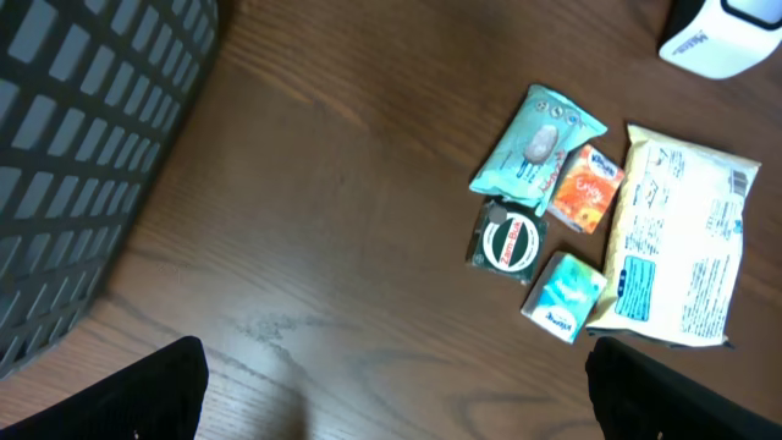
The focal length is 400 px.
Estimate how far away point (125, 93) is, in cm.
23.8
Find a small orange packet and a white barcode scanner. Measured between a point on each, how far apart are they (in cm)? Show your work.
Small orange packet: pixel (593, 177), depth: about 38.1 cm
White barcode scanner: pixel (723, 32), depth: about 37.6 cm
Offset in the image plane: about 18.6 cm
Depth offset = 38.1 - 37.6 = 0.5 cm
Straight-line distance = sqrt(offset in the image plane^2 + depth offset^2) = sqrt(18.6^2 + 0.5^2) = 18.6 cm
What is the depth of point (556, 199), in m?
0.38
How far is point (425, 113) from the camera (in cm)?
39.5
